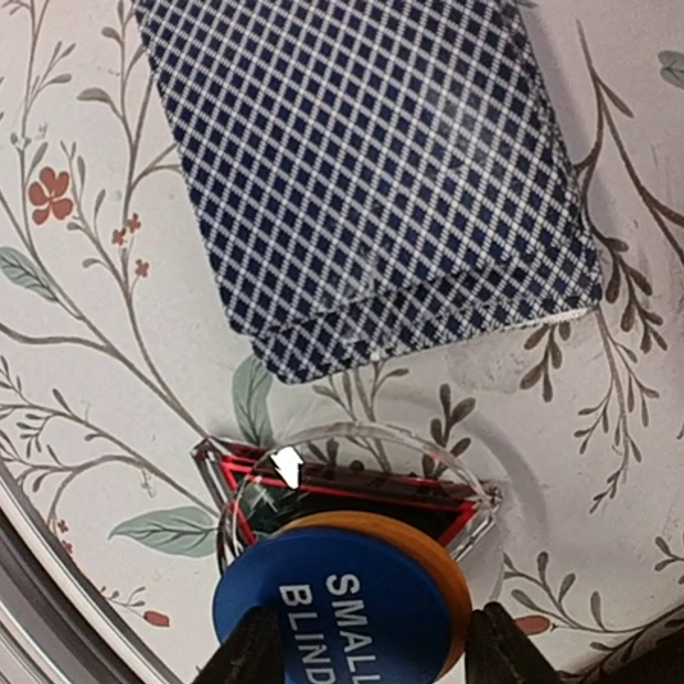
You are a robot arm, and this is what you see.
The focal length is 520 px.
Question: Does the orange disc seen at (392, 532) lie within 4 cm of the gripper's line of approach? Yes or no?
Answer: yes

Question: Straight-line distance from the fingertips of the gripper to the round blue button: at most 2.2 cm? Yes or no?
Answer: yes

